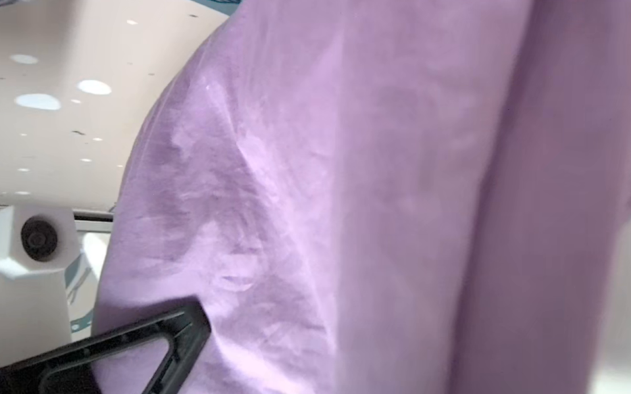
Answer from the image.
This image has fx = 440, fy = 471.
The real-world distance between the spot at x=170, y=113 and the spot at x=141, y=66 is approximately 8.2 inches.
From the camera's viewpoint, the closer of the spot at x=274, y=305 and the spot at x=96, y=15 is the spot at x=274, y=305.
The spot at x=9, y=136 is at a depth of 19.6 inches.
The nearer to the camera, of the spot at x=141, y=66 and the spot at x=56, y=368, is the spot at x=56, y=368.
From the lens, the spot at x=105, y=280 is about 8.5 inches away.
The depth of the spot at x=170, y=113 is 7.8 inches.
